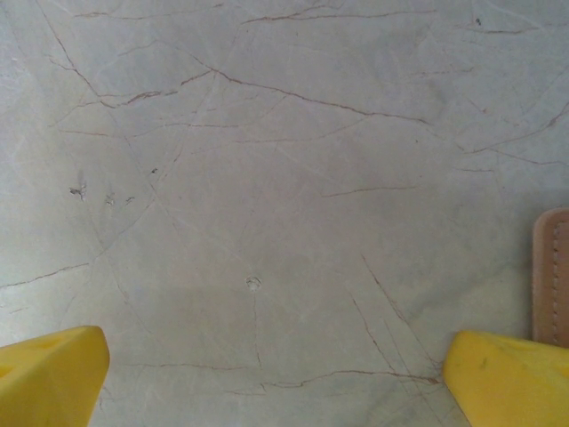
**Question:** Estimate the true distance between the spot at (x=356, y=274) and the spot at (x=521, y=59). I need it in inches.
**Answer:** roughly 2.6 inches

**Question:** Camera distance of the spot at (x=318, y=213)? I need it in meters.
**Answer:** roughly 0.095 meters

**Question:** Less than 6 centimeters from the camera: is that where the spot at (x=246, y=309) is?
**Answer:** no

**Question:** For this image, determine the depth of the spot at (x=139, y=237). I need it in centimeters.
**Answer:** roughly 10.6 centimeters

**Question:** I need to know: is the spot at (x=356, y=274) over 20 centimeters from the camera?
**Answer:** no

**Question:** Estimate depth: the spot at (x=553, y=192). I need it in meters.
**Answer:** roughly 0.083 meters

